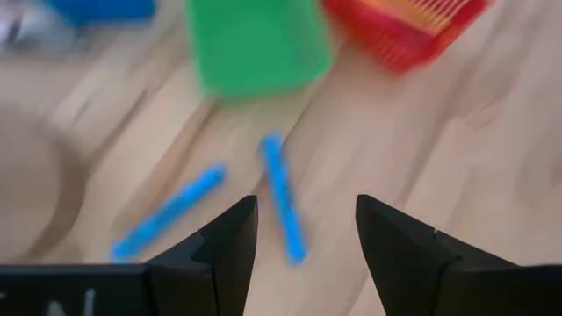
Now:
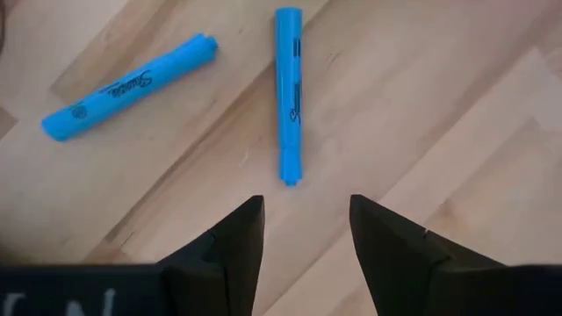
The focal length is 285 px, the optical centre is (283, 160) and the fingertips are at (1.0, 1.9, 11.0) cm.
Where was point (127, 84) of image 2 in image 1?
[167, 210]
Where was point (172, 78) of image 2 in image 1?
[197, 199]
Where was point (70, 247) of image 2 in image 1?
out of view
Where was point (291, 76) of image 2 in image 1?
[279, 181]
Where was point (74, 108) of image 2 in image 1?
[130, 234]
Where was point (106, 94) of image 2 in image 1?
[153, 221]
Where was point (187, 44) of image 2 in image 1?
[204, 173]
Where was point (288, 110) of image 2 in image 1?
[281, 207]
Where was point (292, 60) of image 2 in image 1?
[278, 169]
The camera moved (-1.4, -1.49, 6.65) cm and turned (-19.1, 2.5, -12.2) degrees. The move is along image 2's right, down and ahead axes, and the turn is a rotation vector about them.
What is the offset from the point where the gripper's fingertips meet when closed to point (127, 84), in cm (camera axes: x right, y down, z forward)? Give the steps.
Match in image 1: (167, 210)
Lens distortion: small
Without the rotation = (167, 210) rotated by (19.1, -2.5, 12.2) degrees = (153, 87)
Disparity in x = 153 - 127 = 26 px
Pixels from centre = 153 - 283 = -130 px
Depth = (focal length * move right - pixels from centre * move ahead) / disparity = (285 * (-1.4) - (-130) * 6.65) / 26 = (-399 - (-864.5)) / 26 = 465.5 / 26 = 17.9 cm
Right of the camera = (x - centre x) * depth / focal length = (127 - 283) * 17.9 / 285 = -9.8 cm
Down from the camera = (y - centre y) * depth / focal length = (84 - 160) * 17.9 / 285 = -4.8 cm
From the fingertips = (right, down, depth) - fingertips = (-9.8, -4.8, 17.9) - (1.0, 1.9, 11.0) = (-10.8, -6.7, 6.9) cm
Is that point where the fingertips would close? no
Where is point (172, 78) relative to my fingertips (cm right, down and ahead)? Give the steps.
Match in image 1: (197, 199)
Lens distortion: small
Without the rotation = (197, 199) rotated by (19.1, -2.5, 12.2) degrees = (185, 82)
Disparity in x = 185 - 172 = 13 px
Pixels from centre = 185 - 283 = -98 px
Depth = (focal length * move right - pixels from centre * move ahead) / disparity = (285 * (-1.4) - (-98) * 6.65) / 13 = (-399 - (-651.7)) / 13 = 252.7 / 13 = 19.4 cm
Right of the camera = (x - centre x) * depth / focal length = (172 - 283) * 19.4 / 285 = -7.6 cm
Down from the camera = (y - centre y) * depth / focal length = (78 - 160) * 19.4 / 285 = -5.6 cm
From the fingertips = (right, down, depth) - fingertips = (-7.6, -5.6, 19.4) - (1.0, 1.9, 11.0) = (-8.6, -7.5, 8.4) cm
Is that point where the fingertips would close? no
